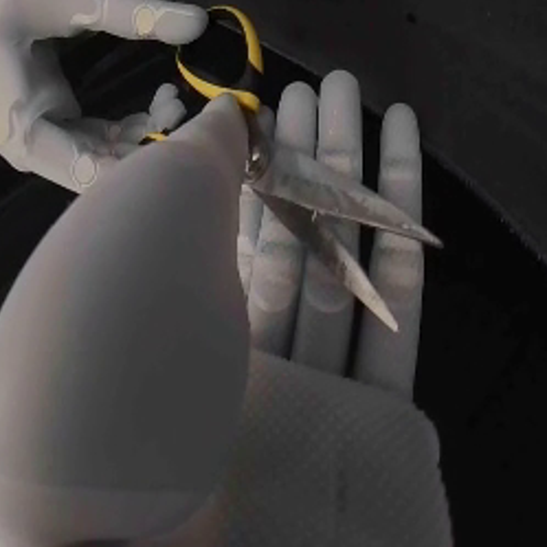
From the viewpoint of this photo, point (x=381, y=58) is 15.1 centimetres away.
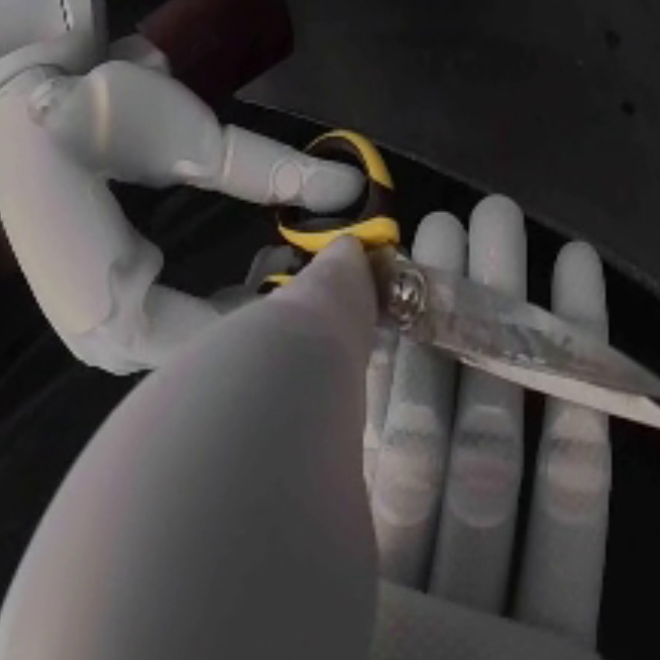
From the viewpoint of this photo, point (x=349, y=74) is 28.4 centimetres away.
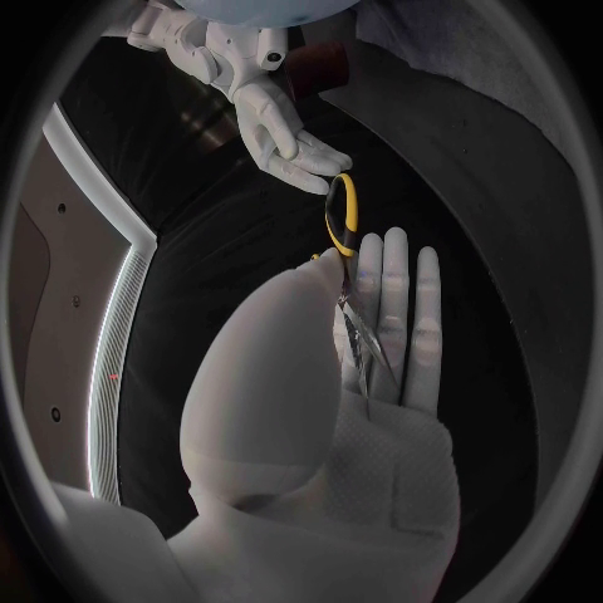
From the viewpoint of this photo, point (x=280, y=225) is 65.5 centimetres away.
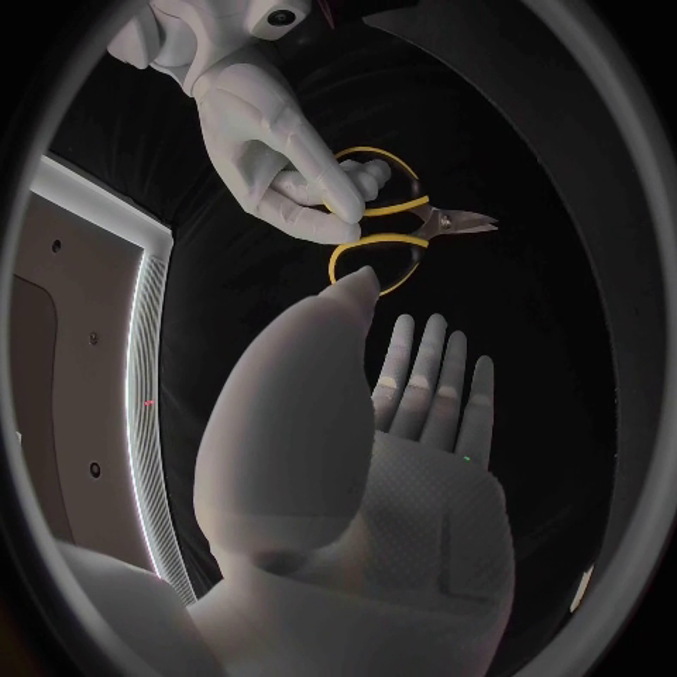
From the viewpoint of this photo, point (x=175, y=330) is 80.6 centimetres away.
